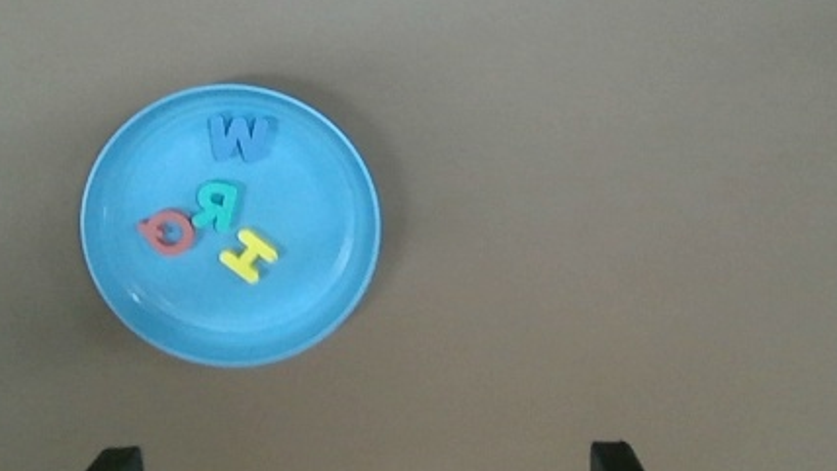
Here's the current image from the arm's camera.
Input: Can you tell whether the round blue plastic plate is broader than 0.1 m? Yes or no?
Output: Yes
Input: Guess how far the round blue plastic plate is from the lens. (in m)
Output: Roughly 0.525 m
